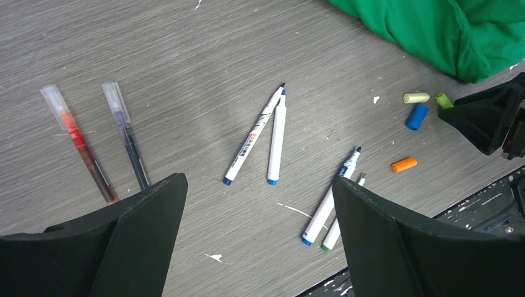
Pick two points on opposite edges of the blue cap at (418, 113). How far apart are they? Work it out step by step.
Real size: about 3.6 cm
Edges: (410, 129), (424, 105)
Apparent size = sqrt((424 - 410)^2 + (129 - 105)^2) = 28 px
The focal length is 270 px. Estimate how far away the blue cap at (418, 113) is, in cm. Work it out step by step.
Depth = focal length * real size / apparent size = 270 * 3.6 / 28 = 34.7 cm
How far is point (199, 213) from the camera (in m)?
0.309
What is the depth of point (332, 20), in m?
0.320
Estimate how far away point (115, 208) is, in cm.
9.4
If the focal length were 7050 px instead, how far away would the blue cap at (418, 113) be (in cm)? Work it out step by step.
Depth = focal length * real size / apparent size = 7050 * 3.6 / 28 = 906.4 cm
